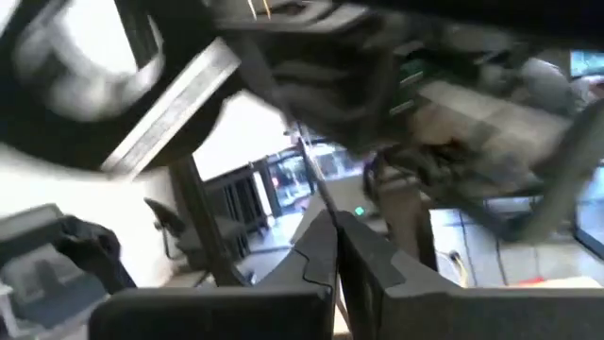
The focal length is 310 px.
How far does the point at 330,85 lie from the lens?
110 millimetres

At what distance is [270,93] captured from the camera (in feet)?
0.352

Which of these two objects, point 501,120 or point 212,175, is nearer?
point 501,120

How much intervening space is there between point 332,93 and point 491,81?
50mm

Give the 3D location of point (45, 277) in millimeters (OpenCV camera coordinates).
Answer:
(-1868, 756, 2149)

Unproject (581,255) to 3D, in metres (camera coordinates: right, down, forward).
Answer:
(1.688, 0.521, 1.862)

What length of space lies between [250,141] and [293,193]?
88.8 centimetres

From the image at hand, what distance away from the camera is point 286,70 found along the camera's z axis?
10.6 centimetres

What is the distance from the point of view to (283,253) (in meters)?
2.885

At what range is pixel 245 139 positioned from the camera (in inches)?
114.36

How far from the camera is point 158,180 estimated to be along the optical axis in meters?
2.953

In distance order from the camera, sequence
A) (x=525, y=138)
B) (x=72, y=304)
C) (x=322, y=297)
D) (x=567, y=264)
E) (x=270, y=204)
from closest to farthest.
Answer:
(x=322, y=297), (x=525, y=138), (x=567, y=264), (x=72, y=304), (x=270, y=204)

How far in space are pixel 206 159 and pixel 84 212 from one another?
1010mm

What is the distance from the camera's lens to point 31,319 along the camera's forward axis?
6.269 feet

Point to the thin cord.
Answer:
(327, 195)

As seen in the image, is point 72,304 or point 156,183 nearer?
point 72,304

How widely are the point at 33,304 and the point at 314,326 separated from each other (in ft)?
9.423

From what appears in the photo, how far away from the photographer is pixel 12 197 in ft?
6.907
